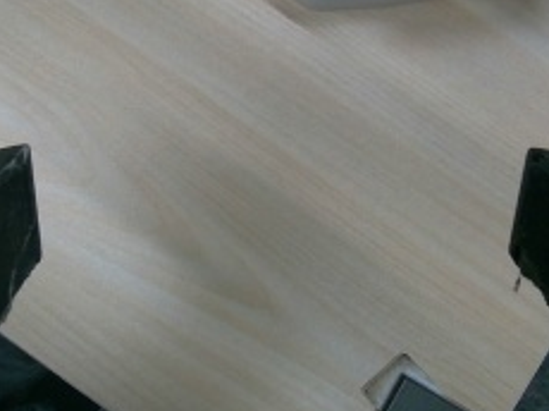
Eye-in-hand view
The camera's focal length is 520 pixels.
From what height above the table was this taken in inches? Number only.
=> 7.2
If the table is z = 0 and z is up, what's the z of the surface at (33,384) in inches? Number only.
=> 0.0
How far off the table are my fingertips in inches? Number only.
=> 2.8
